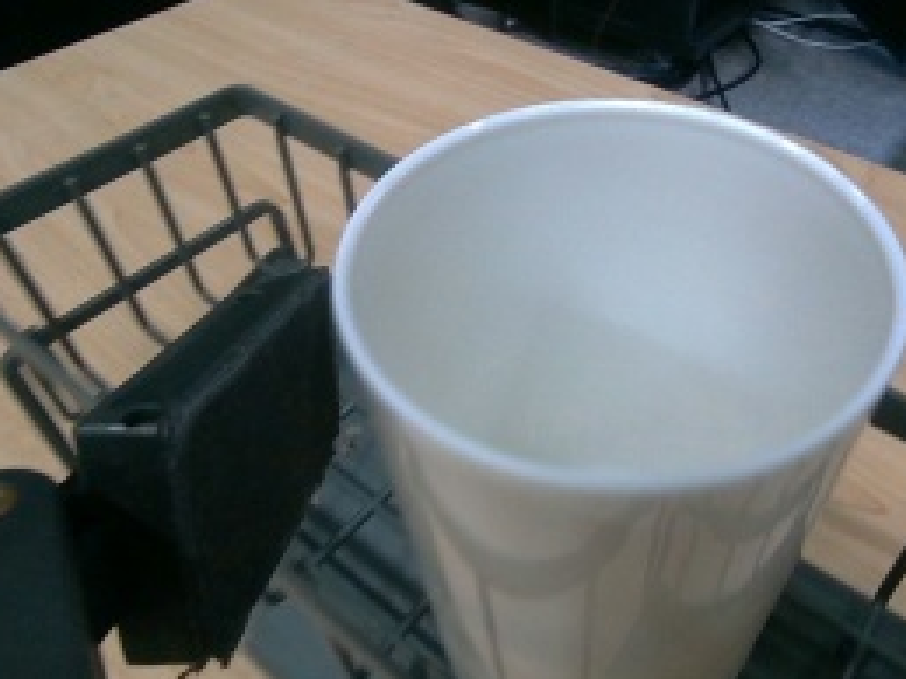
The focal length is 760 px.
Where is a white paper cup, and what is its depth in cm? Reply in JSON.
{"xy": [617, 386], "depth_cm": 14.8}
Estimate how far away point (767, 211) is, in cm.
12.1
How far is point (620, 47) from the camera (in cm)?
147.7
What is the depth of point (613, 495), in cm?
7.3
